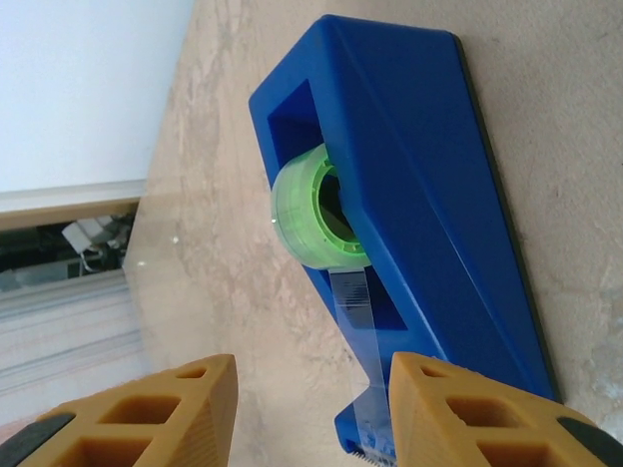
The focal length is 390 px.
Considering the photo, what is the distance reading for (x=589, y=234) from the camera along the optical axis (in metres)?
0.128

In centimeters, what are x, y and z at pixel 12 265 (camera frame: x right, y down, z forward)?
(-254.0, 27.6, 332.0)

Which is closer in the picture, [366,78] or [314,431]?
[366,78]

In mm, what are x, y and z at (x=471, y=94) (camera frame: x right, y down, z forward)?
(61, -53, 148)

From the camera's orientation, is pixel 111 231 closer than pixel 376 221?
No

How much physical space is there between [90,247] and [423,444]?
10.901 ft

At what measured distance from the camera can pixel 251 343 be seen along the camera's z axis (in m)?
0.373

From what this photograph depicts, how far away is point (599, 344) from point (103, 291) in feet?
3.168

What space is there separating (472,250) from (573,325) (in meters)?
0.047

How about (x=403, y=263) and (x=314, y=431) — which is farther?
(x=314, y=431)

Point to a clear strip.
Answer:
(353, 302)

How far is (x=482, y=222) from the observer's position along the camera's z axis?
13.5 centimetres

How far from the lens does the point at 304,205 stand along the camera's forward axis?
4.71 inches

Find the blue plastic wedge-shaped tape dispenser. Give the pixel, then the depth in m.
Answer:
(414, 162), 0.123 m

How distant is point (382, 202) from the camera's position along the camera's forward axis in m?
0.116

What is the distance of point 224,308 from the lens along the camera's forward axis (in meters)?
0.417

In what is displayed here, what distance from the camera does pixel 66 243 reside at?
11.228 ft

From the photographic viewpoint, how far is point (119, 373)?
860 mm

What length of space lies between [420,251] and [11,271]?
163.07 inches

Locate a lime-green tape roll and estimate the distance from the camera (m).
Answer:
[312,215], 0.119 m
